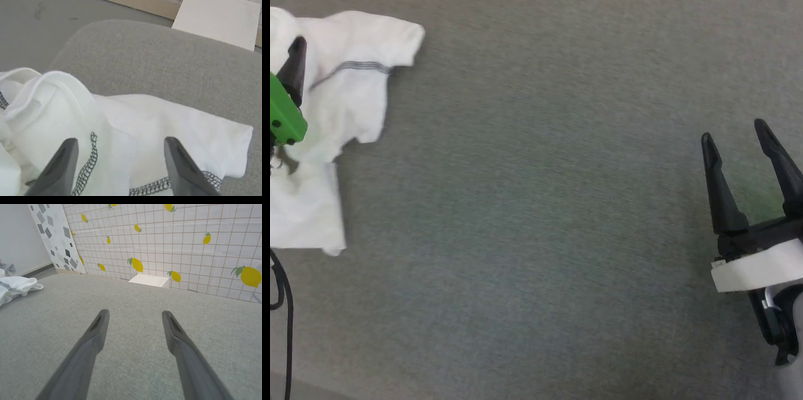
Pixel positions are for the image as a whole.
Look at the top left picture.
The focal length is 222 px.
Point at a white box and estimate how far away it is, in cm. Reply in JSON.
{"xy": [216, 16], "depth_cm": 65.0}
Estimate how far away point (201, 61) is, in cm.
29.1
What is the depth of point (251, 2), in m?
0.65
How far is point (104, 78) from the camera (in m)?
0.28
